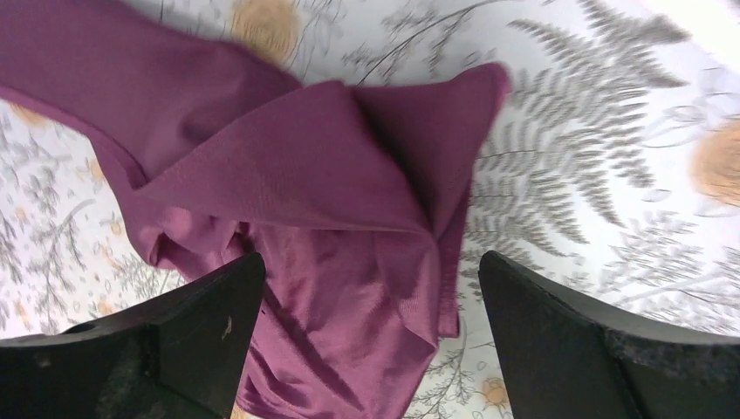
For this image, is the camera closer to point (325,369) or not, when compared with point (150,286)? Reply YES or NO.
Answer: YES
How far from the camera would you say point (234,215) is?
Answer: Maybe 5.9 in.
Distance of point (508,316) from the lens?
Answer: Point (508,316) sits about 4.7 in away.
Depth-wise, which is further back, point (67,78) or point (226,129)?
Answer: Point (67,78) sits farther back.
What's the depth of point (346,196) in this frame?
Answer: Maybe 5.7 in.
